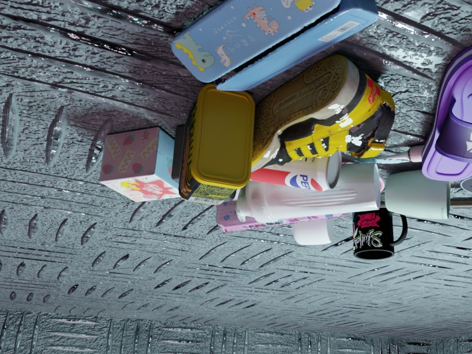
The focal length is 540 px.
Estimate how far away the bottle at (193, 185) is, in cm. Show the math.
Opposite edges: (176, 127), (230, 199)
Physical size across the line of sight ≈ 14.0 cm
Size in the image = sqrt((230 - 176)^2 + (199 - 127)^2) = 90 px
Depth = focal length * physical size / size in the image = 540 * 14.0 / 90 = 84.0 cm
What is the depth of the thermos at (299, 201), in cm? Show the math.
Opposite edges: (237, 202), (380, 184)
Physical size across the line of sight ≈ 22.8 cm
Size in the image = sqrt((380 - 237)^2 + (202 - 184)^2) = 144 px
Depth = focal length * physical size / size in the image = 540 * 22.8 / 144 = 85.5 cm
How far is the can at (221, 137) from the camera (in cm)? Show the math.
Opposite edges: (212, 83), (198, 202)
Physical size across the line of sight ≈ 15.6 cm
Size in the image = sqrt((212 - 198)^2 + (202 - 83)^2) = 120 px
Depth = focal length * physical size / size in the image = 540 * 15.6 / 120 = 70.2 cm
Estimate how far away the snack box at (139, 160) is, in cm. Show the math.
Opposite edges: (100, 181), (177, 182)
Physical size across the line of sight ≈ 11.7 cm
Size in the image = sqrt((177 - 100)^2 + (182 - 181)^2) = 77 px
Depth = focal length * physical size / size in the image = 540 * 11.7 / 77 = 82.1 cm
